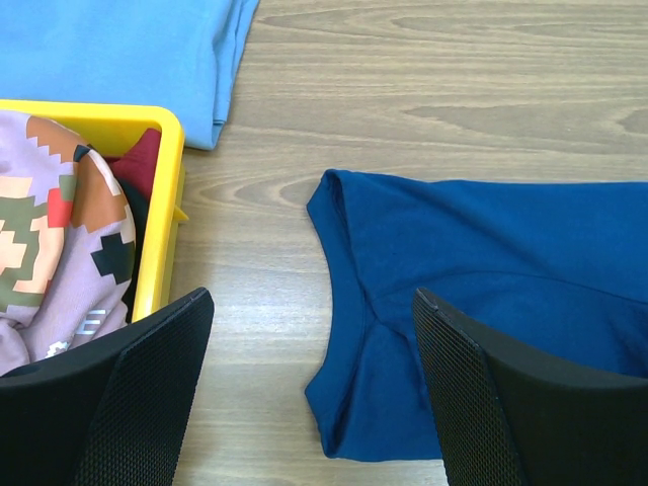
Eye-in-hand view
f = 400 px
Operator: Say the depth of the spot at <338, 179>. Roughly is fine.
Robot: 31 cm
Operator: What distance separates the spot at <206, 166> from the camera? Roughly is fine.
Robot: 32 cm
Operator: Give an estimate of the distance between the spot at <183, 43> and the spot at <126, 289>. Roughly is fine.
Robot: 21 cm
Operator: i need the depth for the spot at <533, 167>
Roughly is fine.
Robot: 33 cm
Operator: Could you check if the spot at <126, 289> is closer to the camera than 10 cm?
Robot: no
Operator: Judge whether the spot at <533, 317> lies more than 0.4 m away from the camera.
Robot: no
